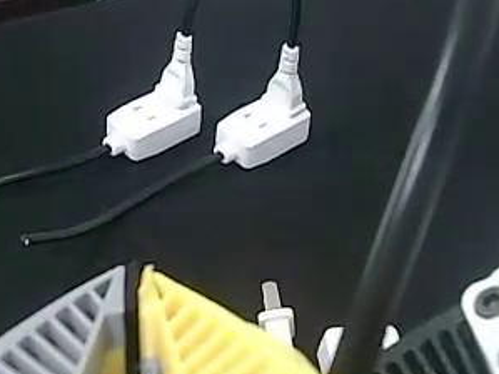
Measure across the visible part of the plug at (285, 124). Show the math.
Physical size ≈ 3.4 cm
Edges: (256, 100), (304, 140)
Apparent size = √((304 - 256)² + (140 - 100)²) = 62 px
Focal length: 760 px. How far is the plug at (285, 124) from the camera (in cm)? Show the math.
Distance = focal length × physical size / apparent size = 760 × 3.4 / 62 = 41.7 cm
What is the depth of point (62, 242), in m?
0.359
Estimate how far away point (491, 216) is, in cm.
37.8
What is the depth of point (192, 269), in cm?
34.8
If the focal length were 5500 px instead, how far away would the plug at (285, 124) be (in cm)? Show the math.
Distance = focal length × physical size / apparent size = 5500 × 3.4 / 62 = 301.6 cm
